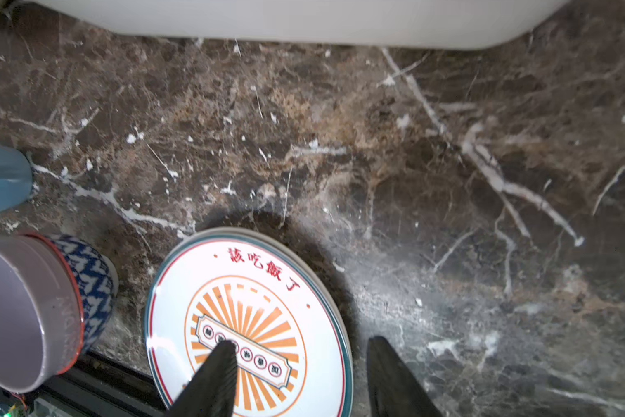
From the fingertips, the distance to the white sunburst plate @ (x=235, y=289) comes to 0.144 meters.
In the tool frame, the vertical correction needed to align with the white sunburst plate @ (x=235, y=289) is 0.079 meters down.
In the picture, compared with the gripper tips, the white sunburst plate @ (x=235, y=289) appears higher.
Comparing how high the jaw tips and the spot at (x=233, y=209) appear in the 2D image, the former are lower.
